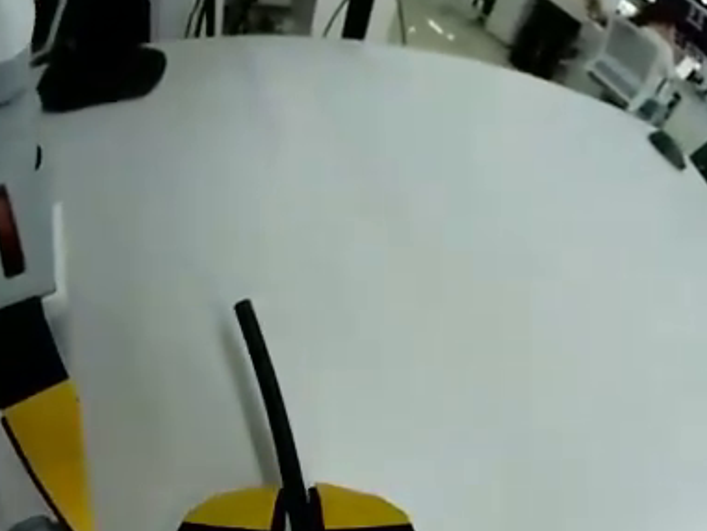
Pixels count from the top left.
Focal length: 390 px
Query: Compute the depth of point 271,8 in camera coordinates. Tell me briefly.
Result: 1922 mm from the camera.
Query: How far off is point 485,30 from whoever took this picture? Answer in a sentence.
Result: It's roughly 3469 mm from the lens.
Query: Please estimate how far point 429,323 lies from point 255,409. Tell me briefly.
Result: About 86 mm apart.
